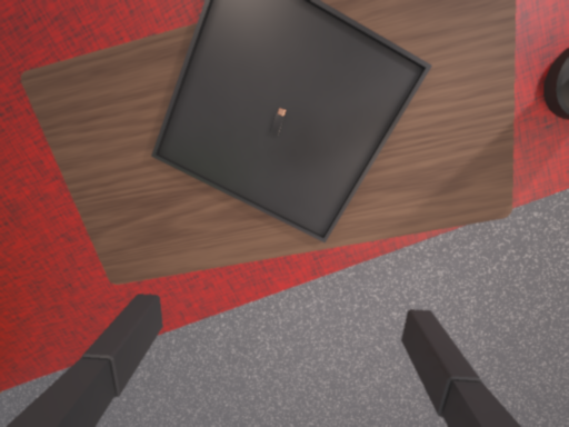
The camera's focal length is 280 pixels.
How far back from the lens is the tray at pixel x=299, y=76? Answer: about 346 mm
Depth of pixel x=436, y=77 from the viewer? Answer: about 340 mm
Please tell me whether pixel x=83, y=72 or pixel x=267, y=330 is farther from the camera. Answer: pixel x=267, y=330
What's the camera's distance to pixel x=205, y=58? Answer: about 346 mm
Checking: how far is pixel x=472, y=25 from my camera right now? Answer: about 322 mm
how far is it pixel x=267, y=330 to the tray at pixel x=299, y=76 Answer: about 1473 mm
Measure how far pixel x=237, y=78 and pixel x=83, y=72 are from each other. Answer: about 199 mm
